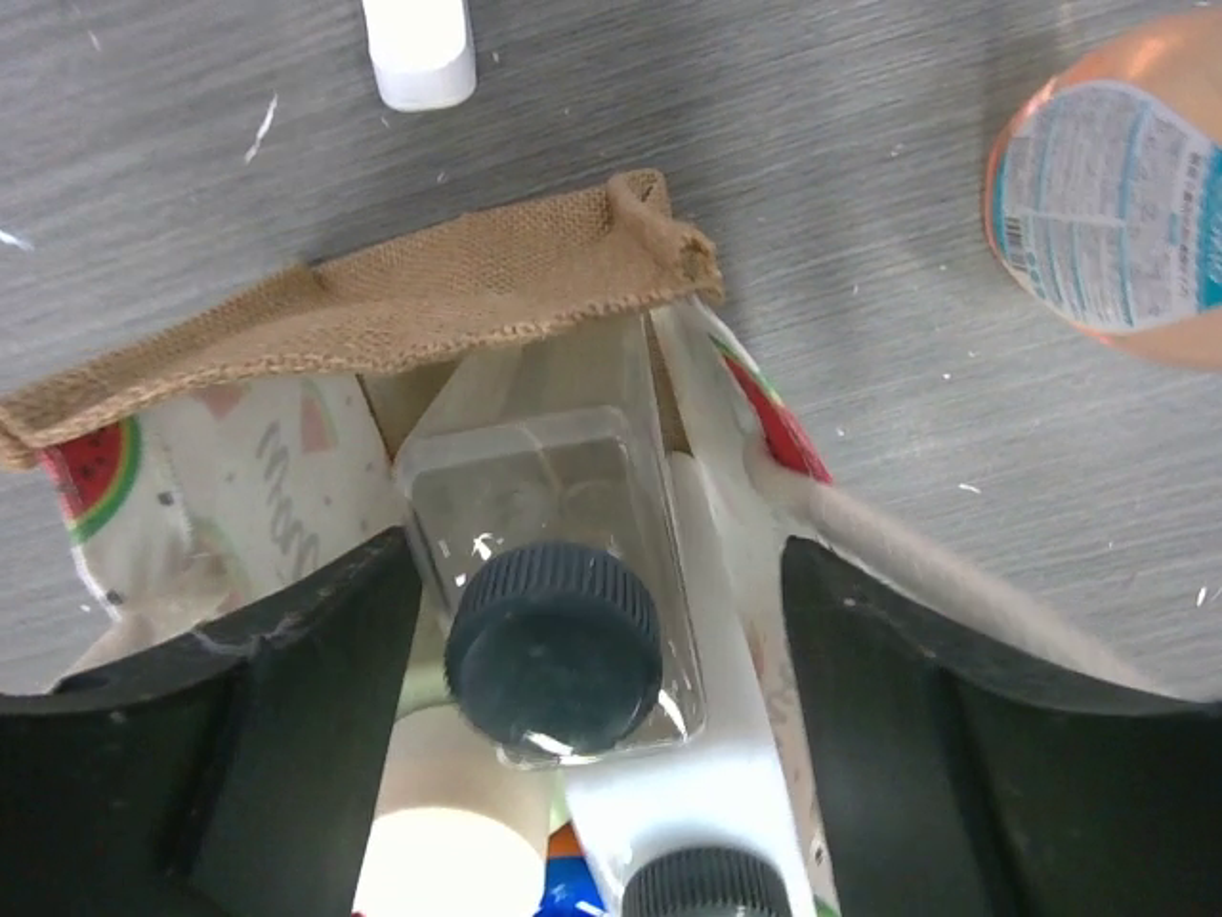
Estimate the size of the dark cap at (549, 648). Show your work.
Real size ≈ 3.4 cm
Edges: (444, 654), (660, 642)
Apparent size = √((660 − 444)² + (654 − 642)²) = 216 px
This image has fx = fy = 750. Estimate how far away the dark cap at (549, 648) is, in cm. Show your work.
Distance = focal length × real size / apparent size = 750 × 3.4 / 216 = 11.8 cm
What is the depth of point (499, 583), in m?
0.12
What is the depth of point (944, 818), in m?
0.08
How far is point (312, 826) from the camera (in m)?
0.09
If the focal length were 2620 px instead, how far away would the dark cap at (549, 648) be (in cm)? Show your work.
Distance = focal length × real size / apparent size = 2620 × 3.4 / 216 = 41.2 cm
